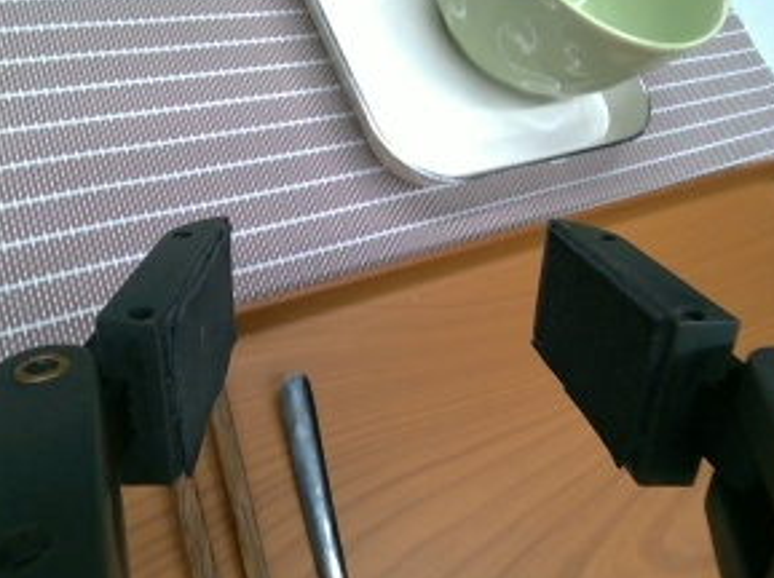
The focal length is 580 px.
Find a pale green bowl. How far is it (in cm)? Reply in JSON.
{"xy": [571, 14], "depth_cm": 19.0}
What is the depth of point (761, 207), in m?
0.293
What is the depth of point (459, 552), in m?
0.174
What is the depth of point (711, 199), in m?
0.280
